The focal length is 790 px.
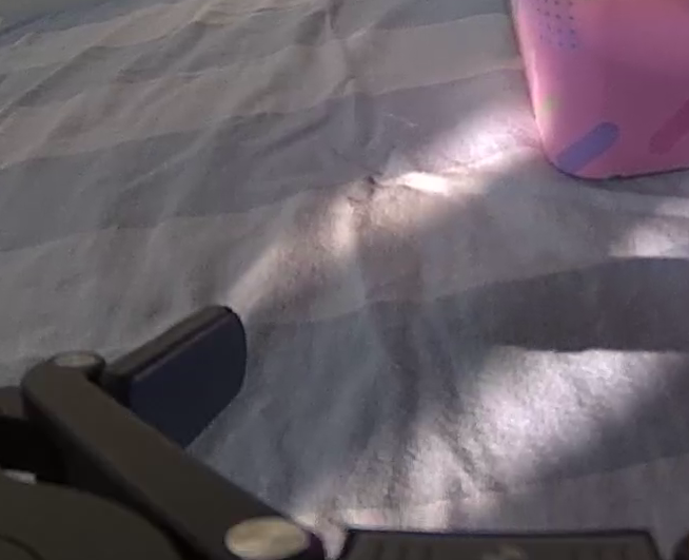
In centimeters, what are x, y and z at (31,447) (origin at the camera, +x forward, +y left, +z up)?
(9.5, 4.1, -2.3)

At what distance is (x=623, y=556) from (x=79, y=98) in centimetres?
35.8

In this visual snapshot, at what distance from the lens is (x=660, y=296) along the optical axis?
0.617 ft

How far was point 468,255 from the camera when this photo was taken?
218 mm

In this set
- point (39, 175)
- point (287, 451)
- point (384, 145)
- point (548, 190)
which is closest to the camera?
point (287, 451)

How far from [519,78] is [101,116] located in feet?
0.61

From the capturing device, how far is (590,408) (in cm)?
17.1

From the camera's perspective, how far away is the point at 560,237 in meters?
0.21

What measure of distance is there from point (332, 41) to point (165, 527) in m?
0.30

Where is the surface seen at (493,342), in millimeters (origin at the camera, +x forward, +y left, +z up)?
(193, -36, -16)

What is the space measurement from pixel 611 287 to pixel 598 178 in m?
0.04

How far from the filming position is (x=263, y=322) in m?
0.22

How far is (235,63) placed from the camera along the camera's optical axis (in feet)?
1.16

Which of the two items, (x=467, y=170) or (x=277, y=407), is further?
(x=467, y=170)

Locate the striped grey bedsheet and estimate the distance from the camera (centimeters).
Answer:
[95, 191], 29.2 centimeters

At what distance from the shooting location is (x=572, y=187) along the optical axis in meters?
0.23

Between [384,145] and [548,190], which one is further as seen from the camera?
[384,145]

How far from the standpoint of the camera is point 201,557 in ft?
0.22
